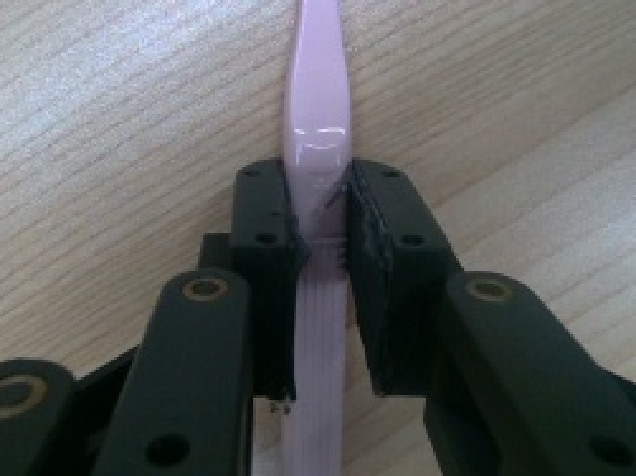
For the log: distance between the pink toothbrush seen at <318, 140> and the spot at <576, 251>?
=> Around 0.062 m.
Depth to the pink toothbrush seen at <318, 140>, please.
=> Around 0.092 m.
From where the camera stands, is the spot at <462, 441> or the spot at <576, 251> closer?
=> The spot at <462, 441>.
